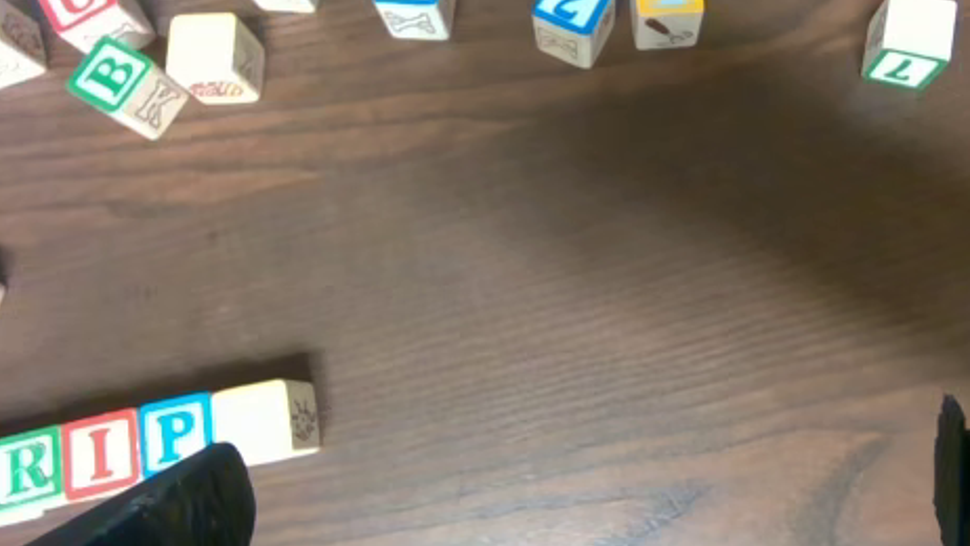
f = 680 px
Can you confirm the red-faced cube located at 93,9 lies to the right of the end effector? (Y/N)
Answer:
N.
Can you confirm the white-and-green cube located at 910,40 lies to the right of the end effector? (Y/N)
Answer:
Y.
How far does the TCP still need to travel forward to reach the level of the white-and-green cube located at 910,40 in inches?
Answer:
9.5 inches in the pointing direction.
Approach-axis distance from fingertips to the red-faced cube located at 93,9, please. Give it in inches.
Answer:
10.1 inches in the pointing direction.
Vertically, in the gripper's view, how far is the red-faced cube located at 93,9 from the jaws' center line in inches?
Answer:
Jog 1.8 inches up.
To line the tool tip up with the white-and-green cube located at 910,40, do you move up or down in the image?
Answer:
Shift up.
